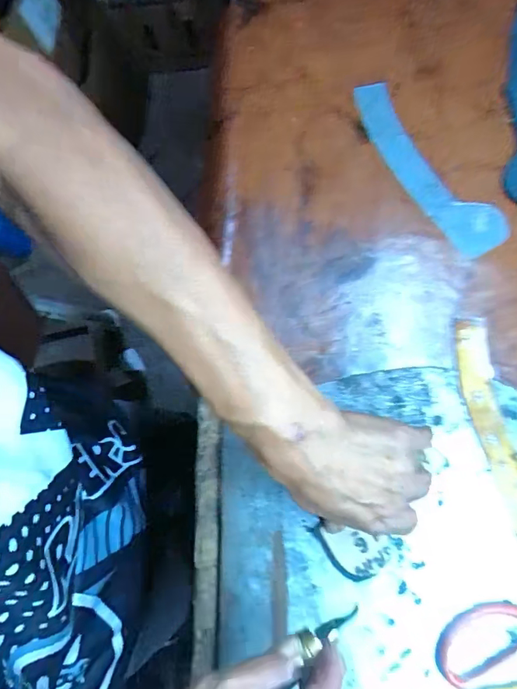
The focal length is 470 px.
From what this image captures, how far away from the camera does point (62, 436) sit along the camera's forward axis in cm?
33.9

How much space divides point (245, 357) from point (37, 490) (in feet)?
0.514

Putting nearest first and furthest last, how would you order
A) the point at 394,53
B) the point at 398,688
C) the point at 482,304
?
the point at 398,688 → the point at 482,304 → the point at 394,53

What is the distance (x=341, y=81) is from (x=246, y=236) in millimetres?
192

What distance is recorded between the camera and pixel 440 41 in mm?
474

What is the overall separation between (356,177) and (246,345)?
0.904 ft

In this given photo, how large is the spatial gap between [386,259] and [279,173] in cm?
13.1

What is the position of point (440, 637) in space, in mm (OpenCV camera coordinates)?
(144, 232, 370)

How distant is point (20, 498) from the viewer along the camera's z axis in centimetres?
26.3

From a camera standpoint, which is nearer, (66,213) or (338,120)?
(66,213)

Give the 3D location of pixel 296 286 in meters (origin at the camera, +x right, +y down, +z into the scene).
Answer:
(0.034, -0.052, 0.419)

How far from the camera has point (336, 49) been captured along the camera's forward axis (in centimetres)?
46.8

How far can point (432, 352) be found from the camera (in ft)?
1.359

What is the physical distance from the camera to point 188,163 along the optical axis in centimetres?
46.5

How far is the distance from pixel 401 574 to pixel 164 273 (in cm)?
31.6

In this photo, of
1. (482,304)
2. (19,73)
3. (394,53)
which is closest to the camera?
(19,73)

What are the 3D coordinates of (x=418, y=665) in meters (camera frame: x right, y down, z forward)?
(0.124, 0.249, 0.364)

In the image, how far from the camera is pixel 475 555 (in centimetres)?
38.7

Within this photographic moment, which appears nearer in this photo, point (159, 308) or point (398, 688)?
point (159, 308)

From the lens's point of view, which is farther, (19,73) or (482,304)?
(482,304)

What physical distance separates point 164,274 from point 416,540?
309mm

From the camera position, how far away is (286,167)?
44.7cm

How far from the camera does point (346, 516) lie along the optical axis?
0.303 m
